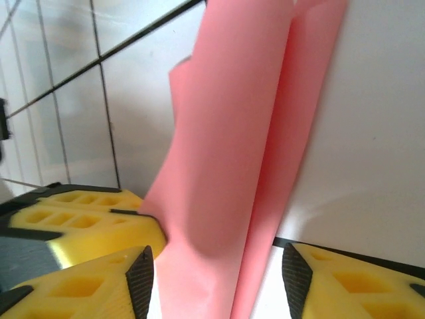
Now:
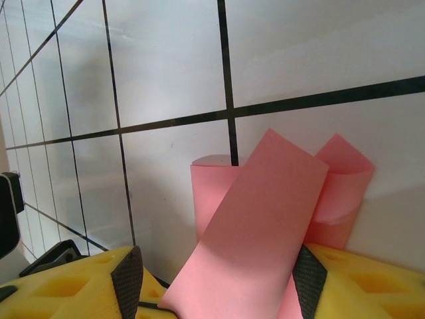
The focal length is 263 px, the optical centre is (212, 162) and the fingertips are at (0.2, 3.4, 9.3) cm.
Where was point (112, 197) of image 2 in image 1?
[94, 137]
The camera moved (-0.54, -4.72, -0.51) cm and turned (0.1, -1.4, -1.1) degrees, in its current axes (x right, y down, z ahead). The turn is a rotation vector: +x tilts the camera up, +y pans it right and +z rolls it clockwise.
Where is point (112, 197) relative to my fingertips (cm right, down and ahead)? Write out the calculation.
Match in image 1: (94, 137)
Lens distortion: small
With the camera's turn undone = (94, 137) rotated by (-0.1, 1.4, 1.1) degrees = (102, 136)
Disparity in y = 136 - 197 = -61 px
Pixels from centre = 136 - 162 = -26 px
Depth = (focal length * move down - pixels from centre * move ahead) / disparity = (263 * (-4.72) - (-26) * (-0.51)) / (-61) = (-1241.36 - 13.26) / (-61) = -1254.62 / (-61) = 20.6 cm
Right of the camera = (x - centre x) * depth / focal length = (112 - 212) * 20.6 / 263 = -7.8 cm
Down from the camera = (y - centre y) * depth / focal length = (197 - 162) * 20.6 / 263 = 2.7 cm
From the fingertips = (right, down, depth) - fingertips = (-7.8, 2.7, 20.6) - (0.2, 3.4, 9.3) = (-8.0, -0.7, 11.3) cm
Between the fingers? no
